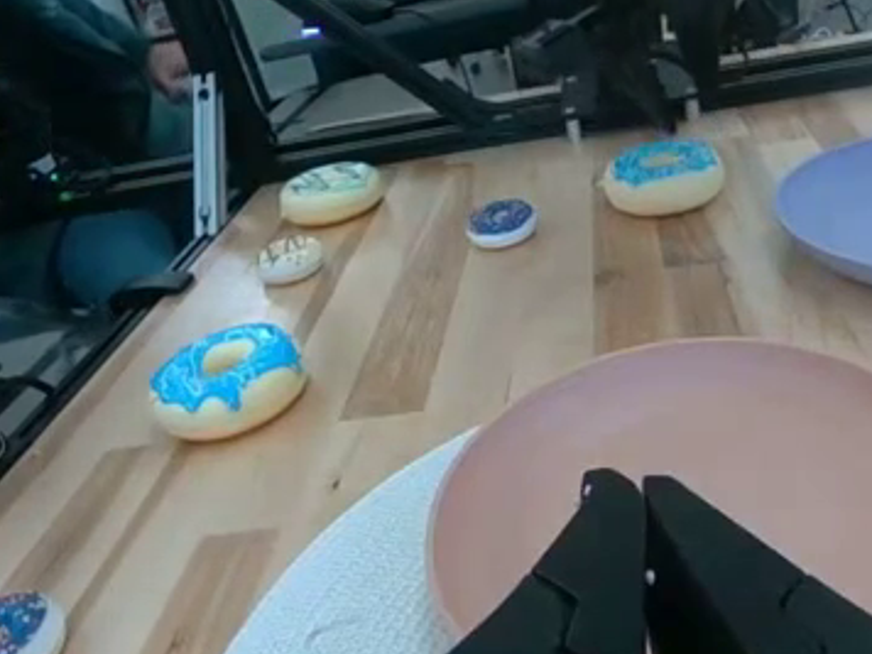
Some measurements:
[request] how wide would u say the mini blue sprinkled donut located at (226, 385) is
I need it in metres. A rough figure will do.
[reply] 0.08 metres
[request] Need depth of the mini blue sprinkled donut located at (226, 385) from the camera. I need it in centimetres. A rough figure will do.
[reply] 40 centimetres
